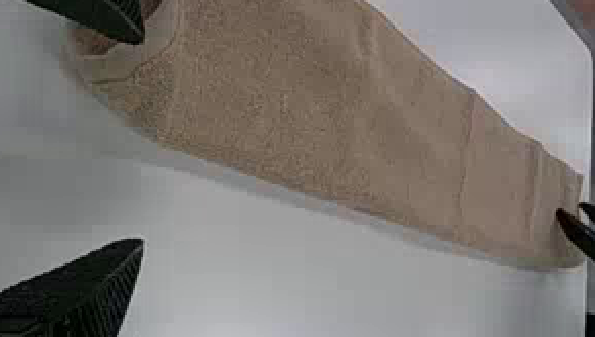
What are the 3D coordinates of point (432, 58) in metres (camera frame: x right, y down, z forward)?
(0.138, -0.113, 0.441)

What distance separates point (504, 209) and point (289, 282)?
0.353 m

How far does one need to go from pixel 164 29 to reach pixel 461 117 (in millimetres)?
338

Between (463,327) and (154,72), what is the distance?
0.425 meters

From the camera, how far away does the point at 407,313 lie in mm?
416

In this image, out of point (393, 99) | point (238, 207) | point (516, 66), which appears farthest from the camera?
point (516, 66)

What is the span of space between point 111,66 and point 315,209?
174mm

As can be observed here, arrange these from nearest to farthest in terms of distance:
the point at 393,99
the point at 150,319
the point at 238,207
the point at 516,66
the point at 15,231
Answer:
the point at 15,231 → the point at 150,319 → the point at 238,207 → the point at 393,99 → the point at 516,66

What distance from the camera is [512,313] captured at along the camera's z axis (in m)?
0.580

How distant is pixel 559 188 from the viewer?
67.7 centimetres

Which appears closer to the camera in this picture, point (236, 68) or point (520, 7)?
point (236, 68)

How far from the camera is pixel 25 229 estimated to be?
8.09 inches

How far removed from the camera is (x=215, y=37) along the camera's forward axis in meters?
0.263

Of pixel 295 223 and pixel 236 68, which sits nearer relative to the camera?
pixel 236 68

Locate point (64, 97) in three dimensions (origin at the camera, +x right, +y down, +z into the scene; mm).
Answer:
(-112, -35, 214)

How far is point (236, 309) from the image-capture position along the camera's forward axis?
284 millimetres

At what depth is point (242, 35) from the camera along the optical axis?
277 mm

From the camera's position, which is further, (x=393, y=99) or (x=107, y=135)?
(x=393, y=99)

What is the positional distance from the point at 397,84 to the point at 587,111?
2.151ft

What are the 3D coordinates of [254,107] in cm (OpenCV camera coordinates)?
(-2.7, -4.0, 28.5)

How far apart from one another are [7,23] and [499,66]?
536mm

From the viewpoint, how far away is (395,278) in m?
0.402

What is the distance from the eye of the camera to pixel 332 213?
13.55 inches
